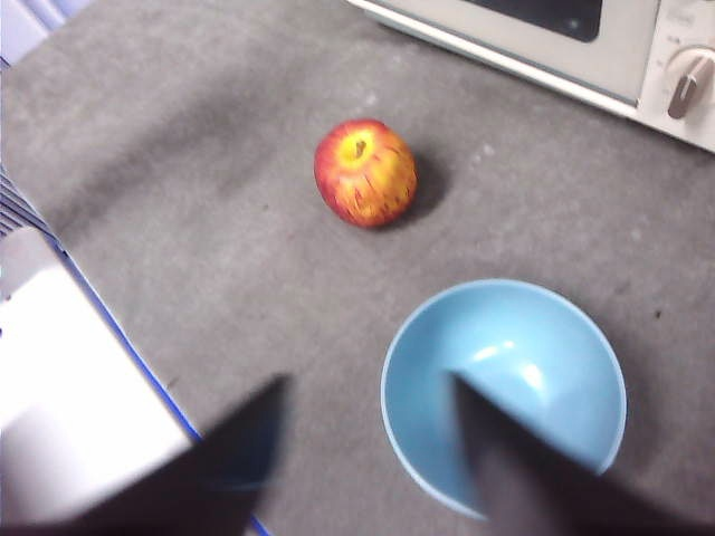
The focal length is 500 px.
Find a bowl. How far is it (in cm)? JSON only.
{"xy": [503, 391], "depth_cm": 30.7}
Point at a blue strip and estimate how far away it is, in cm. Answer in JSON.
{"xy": [135, 357], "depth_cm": 39.3}
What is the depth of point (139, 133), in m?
0.53
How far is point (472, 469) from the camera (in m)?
0.10
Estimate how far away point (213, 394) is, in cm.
36.0
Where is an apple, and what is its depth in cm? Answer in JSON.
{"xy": [365, 172], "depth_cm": 34.3}
